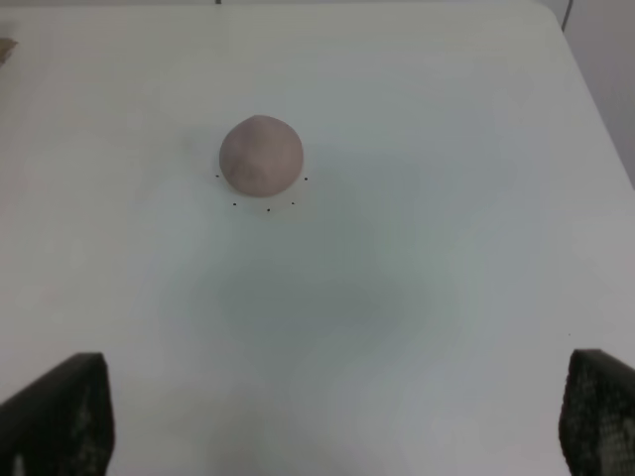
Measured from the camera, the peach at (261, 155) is 18.6 inches away.
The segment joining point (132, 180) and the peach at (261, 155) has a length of 4.8 inches.
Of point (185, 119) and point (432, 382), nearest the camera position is point (432, 382).
